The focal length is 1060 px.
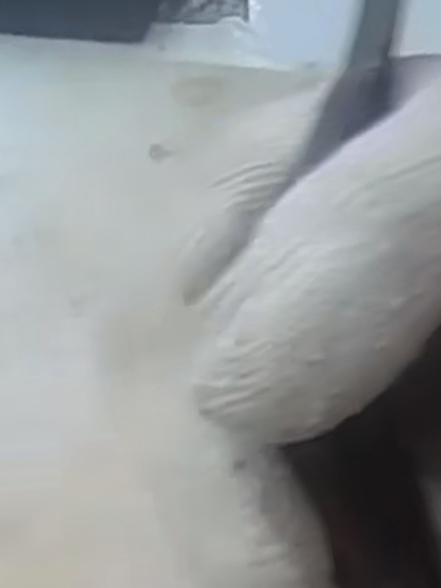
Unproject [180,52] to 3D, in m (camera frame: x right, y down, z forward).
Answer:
(-0.016, -0.095, 0.414)

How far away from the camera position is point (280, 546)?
15.4cm

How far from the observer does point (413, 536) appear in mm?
175

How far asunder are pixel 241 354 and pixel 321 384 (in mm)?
11

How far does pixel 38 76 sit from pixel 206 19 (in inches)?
2.91

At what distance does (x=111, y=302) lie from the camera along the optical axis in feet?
1.077

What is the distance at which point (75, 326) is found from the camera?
1.051ft

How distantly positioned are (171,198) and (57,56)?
0.095 m

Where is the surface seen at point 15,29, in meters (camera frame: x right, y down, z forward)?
(-0.081, -0.104, 0.418)

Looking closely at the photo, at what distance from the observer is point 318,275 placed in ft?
0.477

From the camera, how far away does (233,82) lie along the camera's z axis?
1.309ft

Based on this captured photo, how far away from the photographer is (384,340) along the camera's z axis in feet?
0.482

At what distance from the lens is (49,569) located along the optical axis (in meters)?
0.269

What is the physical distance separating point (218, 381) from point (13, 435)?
163 mm

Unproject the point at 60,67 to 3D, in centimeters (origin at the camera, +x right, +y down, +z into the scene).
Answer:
(-6.2, -8.8, 41.0)

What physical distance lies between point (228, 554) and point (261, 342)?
34 mm

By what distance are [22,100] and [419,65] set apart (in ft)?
0.789

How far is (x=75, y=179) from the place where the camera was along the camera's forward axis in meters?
0.363
